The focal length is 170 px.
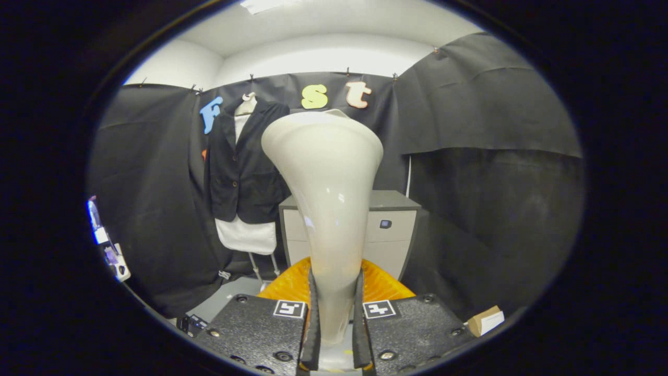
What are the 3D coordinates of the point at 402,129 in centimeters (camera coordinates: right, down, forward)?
(46.9, -51.3, 111.2)

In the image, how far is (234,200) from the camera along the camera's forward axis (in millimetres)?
647

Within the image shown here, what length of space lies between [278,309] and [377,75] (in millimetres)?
1603

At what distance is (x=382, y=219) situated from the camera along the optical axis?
2.014ft

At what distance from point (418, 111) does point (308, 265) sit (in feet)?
3.634

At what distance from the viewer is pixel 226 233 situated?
0.692 meters

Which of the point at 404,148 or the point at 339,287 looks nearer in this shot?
the point at 339,287

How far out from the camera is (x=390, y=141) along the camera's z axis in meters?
1.198

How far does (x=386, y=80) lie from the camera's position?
3.562 feet

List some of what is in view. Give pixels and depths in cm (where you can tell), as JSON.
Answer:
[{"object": "cream steamer", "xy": [324, 209]}, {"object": "dark jacket", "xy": [241, 164], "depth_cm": 64.3}, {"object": "dress form", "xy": [246, 236], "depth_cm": 69.8}, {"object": "small cardboard box", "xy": [485, 320]}, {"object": "grey cabinet", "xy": [392, 222], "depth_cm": 62.0}]

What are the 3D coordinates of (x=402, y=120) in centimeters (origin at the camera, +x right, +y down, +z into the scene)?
(47.2, -59.6, 109.0)

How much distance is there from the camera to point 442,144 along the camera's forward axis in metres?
0.705

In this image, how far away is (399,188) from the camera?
4.104 ft

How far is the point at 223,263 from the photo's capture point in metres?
1.185

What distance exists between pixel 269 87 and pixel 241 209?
1123mm

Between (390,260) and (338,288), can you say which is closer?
(338,288)

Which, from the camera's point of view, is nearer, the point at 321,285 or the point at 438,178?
the point at 321,285

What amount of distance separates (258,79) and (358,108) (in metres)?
0.929
